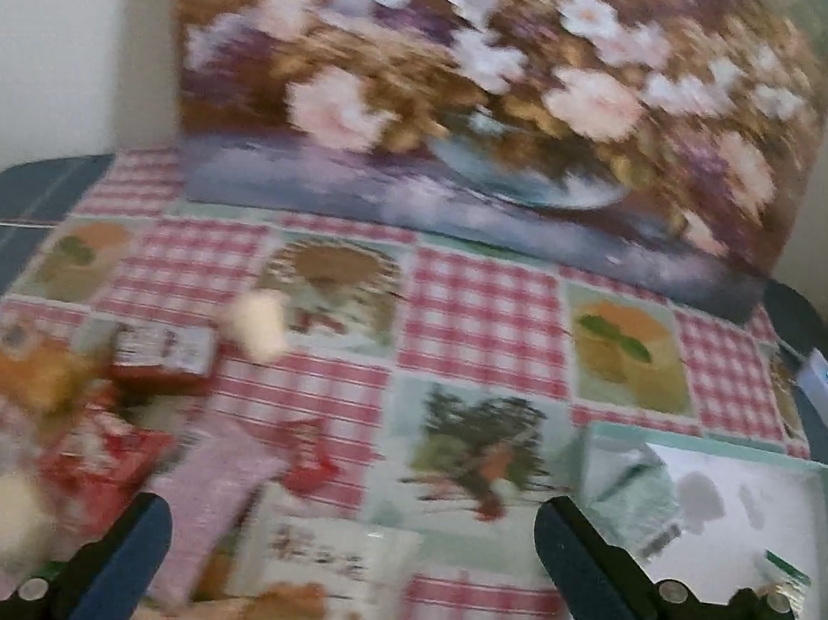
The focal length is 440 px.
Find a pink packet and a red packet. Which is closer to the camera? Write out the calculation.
Pink packet: pixel (221, 469), depth ≈ 21.3 cm
Red packet: pixel (312, 465), depth ≈ 24.2 cm
Compare the depths: 21.3 < 24.2
Closer to the camera: pink packet
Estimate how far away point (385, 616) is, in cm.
19.5
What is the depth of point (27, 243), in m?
0.379
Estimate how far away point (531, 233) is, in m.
0.340
